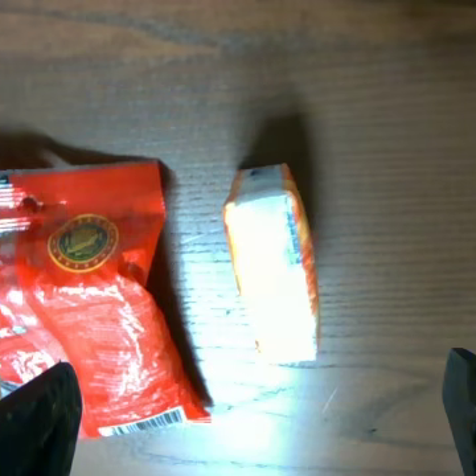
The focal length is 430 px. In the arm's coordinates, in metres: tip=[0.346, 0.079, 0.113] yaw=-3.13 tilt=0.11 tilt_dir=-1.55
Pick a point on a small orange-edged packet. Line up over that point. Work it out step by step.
Small orange-edged packet: at (269, 233)
Spot straight below the gripper: (252, 269)
Error right in the picture ≈ 0.006 m
Error up in the picture ≈ 0.015 m
Picture right, in the arm's axes = (cos(yaw), sin(yaw)) = (cos(-3.13), sin(-3.13)) = (-1.000, -0.012)
Picture up, in the arm's axes = (-sin(yaw), cos(yaw)) = (0.012, -1.000)
Move = error right × picture right + error up × picture up = 0.006 × (-1.000, -0.012) + 0.015 × (0.012, -1.000) = (-0.006, -0.015) m
New position = tip + move = (0.346, 0.079) + (-0.006, -0.015) = (0.340, 0.064) m
Distance to move = √((-0.006)² + (-0.015)²) = 0.016 m
Lined up before the move (within 0.02 m)? 0.016 < 0.02, so yes
